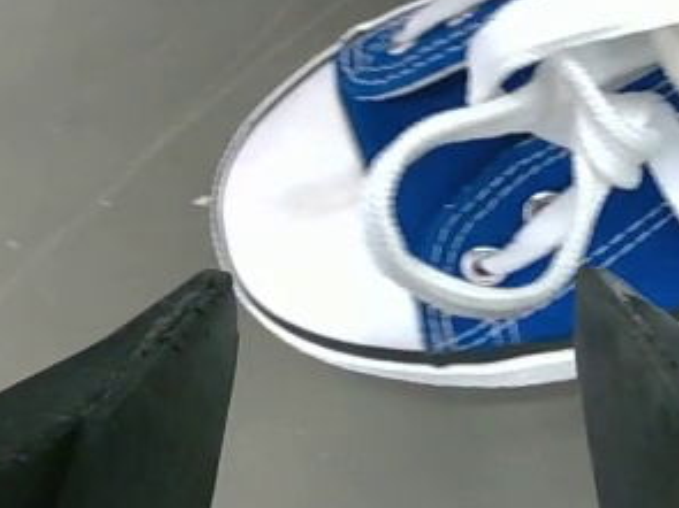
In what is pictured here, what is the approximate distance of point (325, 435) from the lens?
260 mm

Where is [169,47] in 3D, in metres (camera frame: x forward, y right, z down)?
(0.283, -0.053, -0.065)

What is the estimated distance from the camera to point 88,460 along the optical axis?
8.4 cm

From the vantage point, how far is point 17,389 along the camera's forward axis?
98 millimetres

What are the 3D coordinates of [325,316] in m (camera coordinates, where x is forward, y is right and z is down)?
(0.210, -0.003, 0.014)

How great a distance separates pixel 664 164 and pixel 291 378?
14.0 centimetres

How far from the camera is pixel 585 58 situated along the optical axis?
0.134 meters

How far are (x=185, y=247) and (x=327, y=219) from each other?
0.093 meters

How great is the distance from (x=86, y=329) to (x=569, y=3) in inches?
9.08

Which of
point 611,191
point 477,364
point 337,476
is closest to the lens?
point 611,191

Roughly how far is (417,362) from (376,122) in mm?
55

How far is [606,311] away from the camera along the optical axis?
124mm

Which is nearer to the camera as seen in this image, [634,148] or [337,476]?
[634,148]

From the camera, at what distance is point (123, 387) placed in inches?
3.82

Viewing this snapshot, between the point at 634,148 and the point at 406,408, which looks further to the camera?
the point at 406,408

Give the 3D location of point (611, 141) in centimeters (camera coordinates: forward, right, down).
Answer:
(14.2, 4.4, -1.8)

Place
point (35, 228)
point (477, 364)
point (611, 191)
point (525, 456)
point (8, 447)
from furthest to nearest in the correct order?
point (35, 228) → point (525, 456) → point (477, 364) → point (611, 191) → point (8, 447)

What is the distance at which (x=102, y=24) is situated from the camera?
29.8 centimetres

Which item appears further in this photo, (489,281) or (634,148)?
(489,281)

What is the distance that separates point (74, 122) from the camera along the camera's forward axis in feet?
1.010

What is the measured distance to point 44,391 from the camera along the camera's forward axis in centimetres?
9.6

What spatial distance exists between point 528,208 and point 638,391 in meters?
0.079

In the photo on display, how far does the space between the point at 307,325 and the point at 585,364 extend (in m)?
0.089
